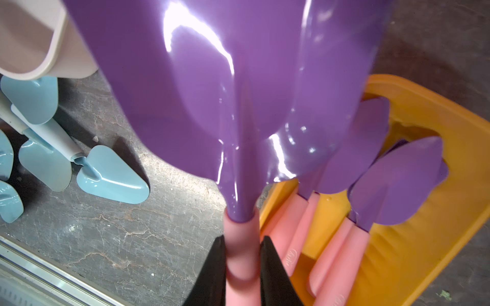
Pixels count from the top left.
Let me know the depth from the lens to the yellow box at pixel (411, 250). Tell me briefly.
18cm or so.
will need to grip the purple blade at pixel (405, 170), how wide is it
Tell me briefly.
The purple blade at pixel (405, 170): about 7cm.
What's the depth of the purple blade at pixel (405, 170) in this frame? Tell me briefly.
Somewhere near 18cm.
